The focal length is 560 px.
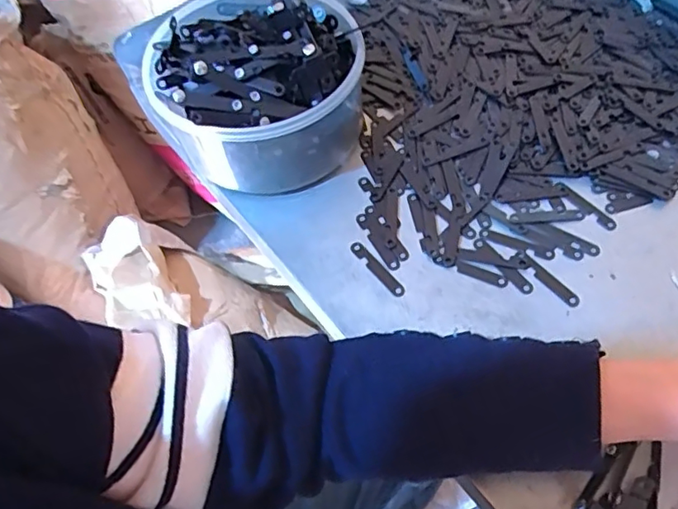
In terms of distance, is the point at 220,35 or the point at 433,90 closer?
the point at 220,35

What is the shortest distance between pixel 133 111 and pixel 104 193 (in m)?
0.226

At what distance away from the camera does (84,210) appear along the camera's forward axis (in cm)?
115.9

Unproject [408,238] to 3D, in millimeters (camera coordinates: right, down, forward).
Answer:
(50, -10, 395)

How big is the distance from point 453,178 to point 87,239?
37.73 inches

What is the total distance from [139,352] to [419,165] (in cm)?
25.3

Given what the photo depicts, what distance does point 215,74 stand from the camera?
394 millimetres

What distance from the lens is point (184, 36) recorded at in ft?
1.348

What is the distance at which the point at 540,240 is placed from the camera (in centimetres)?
37.7

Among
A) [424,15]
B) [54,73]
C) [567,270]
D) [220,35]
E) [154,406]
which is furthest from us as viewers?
[54,73]

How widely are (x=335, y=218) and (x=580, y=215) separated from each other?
17.2 centimetres

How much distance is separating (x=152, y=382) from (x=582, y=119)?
354 millimetres

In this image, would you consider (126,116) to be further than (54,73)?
Yes

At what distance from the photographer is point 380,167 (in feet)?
1.408

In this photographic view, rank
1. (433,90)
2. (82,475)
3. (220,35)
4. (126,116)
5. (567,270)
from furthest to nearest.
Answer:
1. (126,116)
2. (433,90)
3. (220,35)
4. (567,270)
5. (82,475)

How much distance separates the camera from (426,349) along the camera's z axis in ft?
0.972

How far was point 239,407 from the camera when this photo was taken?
0.250m

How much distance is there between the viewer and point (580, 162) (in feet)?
1.315

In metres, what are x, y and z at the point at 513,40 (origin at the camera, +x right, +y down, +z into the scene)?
(0.148, -0.178, 0.483)

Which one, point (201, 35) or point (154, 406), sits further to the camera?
point (201, 35)

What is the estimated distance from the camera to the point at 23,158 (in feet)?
3.413

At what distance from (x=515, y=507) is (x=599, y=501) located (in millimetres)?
45

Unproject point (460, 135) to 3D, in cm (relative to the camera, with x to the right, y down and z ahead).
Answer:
(9.4, -8.9, 43.4)
